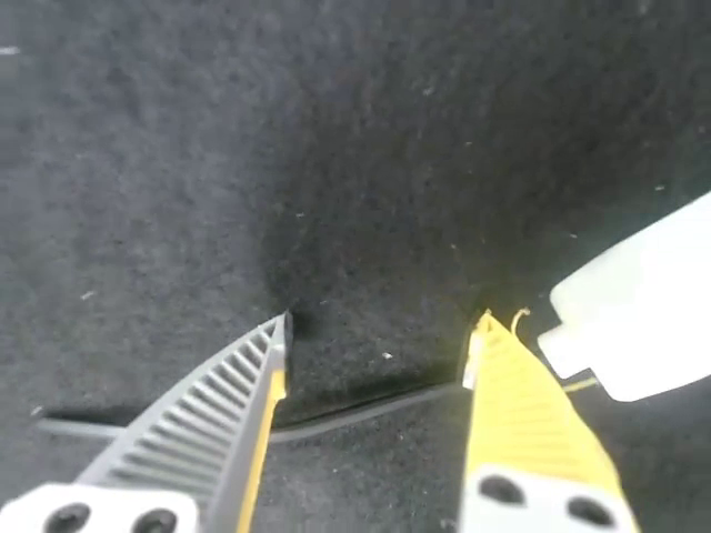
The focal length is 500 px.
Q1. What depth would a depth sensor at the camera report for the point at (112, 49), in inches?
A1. Roughly 3.8 in from the viewpoint.

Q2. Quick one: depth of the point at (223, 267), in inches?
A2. It's 4.7 in away.

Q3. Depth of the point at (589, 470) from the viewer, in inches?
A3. The camera is 2.9 in from the point at (589, 470).

